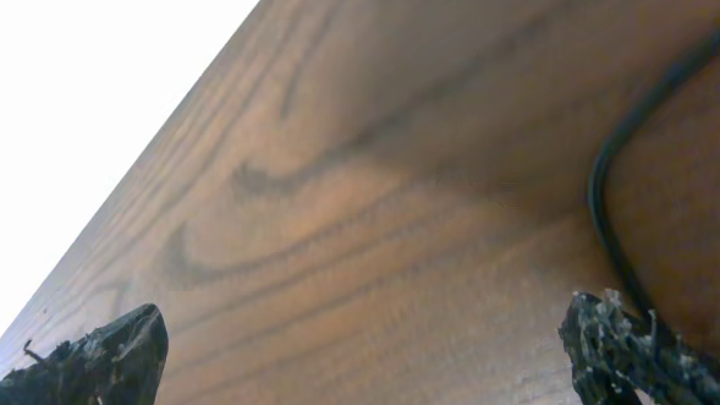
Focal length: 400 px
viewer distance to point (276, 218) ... 18.3cm
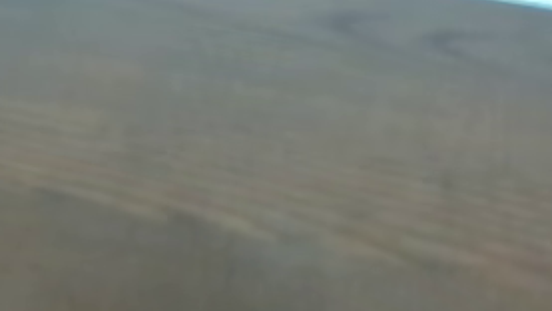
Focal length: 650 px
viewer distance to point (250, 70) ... 47.6cm
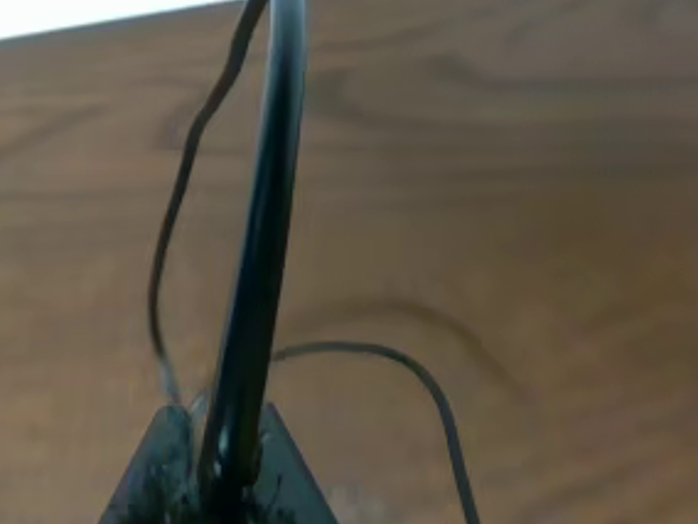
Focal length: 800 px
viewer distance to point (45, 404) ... 40.7cm
